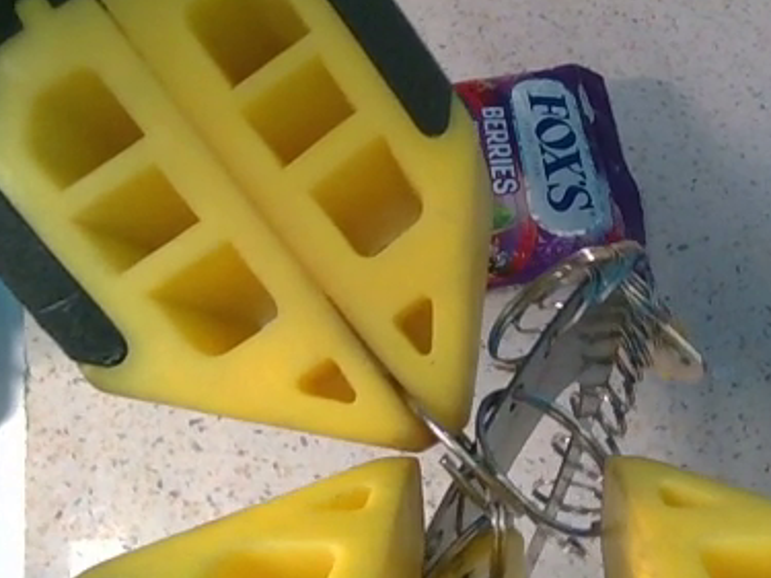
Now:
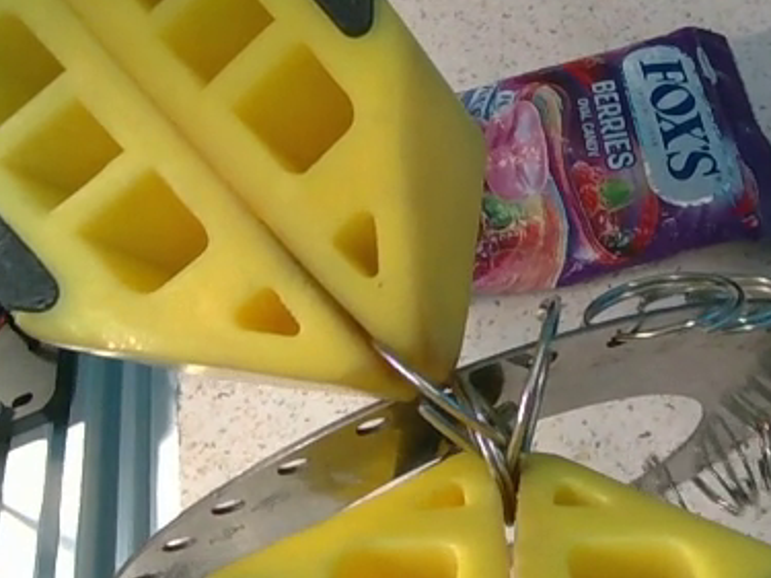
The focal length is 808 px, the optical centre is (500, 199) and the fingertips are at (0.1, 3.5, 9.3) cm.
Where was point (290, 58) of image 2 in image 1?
[367, 149]
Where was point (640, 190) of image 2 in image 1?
[521, 216]
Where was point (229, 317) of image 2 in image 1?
[292, 383]
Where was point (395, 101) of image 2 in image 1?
[461, 201]
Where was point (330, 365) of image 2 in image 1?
[379, 428]
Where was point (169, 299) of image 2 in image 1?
[236, 363]
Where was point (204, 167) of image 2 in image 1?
[278, 243]
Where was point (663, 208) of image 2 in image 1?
[540, 236]
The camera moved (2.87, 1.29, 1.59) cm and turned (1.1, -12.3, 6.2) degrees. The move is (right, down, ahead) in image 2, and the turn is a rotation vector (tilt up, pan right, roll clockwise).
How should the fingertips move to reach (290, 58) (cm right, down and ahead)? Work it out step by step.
In image 1: (367, 149)
Lens distortion: small
Corrected for the turn = (367, 149) rotated by (-1.1, 12.3, -6.2) degrees = (538, 170)
Shift in x = 538 - 290 = 248 px
Pixels from centre = 538 - 500 = 38 px
Depth = (focal length * move right - pixels from centre * move ahead) / shift = (808 * 2.87 - 38 * 1.59) / 248 = (2318.96 - 60.42) / 248 = 2258.54 / 248 = 9.1 cm
Right of the camera = (x - centre x) * depth / focal length = (290 - 500) * 9.1 / 808 = -2.4 cm
Down from the camera = (y - centre y) * depth / focal length = (58 - 199) * 9.1 / 808 = -1.6 cm
From the fingertips = (right, down, depth) - fingertips = (-2.4, -1.6, 9.1) - (0.1, 3.5, 9.3) = (-2.5, -5.1, -0.2) cm
Is that point where the fingertips would close? no
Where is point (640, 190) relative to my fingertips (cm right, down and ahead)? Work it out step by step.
In image 1: (521, 216)
Lens distortion: small
Corrected for the turn = (521, 216) rotated by (-1.1, 12.3, -6.2) degrees = (701, 220)
Shift in x = 701 - 640 = 61 px
Pixels from centre = 701 - 500 = 201 px
Depth = (focal length * move right - pixels from centre * move ahead) / shift = (808 * 2.87 - 201 * 1.59) / 61 = (2318.96 - 319.59) / 61 = 1999.37 / 61 = 32.8 cm
Right of the camera = (x - centre x) * depth / focal length = (640 - 500) * 32.8 / 808 = 5.7 cm
Down from the camera = (y - centre y) * depth / focal length = (190 - 199) * 32.8 / 808 = -0.4 cm
From the fingertips = (right, down, depth) - fingertips = (5.7, -0.4, 32.8) - (0.1, 3.5, 9.3) = (5.6, -3.9, 23.5) cm
Is that point where the fingertips would close? no
